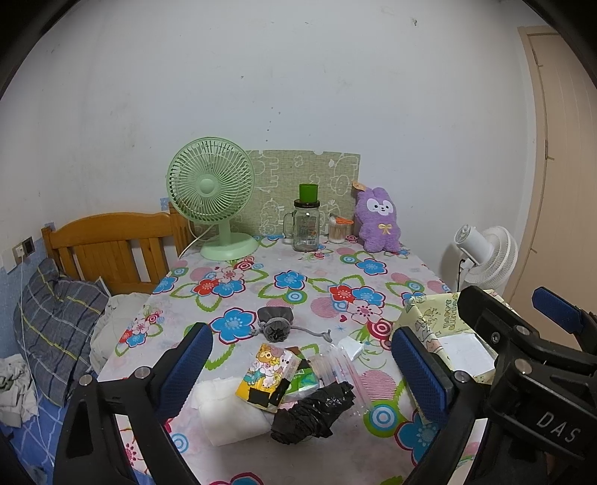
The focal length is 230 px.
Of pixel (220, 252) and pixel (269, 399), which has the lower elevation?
pixel (220, 252)
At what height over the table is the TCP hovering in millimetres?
182 mm
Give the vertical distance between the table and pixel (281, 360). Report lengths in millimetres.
65 mm
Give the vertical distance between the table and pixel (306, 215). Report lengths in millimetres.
104 mm
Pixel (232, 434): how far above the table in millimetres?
16 mm
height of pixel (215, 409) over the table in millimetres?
23 mm
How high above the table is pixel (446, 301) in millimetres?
89 mm
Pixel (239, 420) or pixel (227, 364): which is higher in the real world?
pixel (239, 420)
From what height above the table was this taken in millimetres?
271 mm
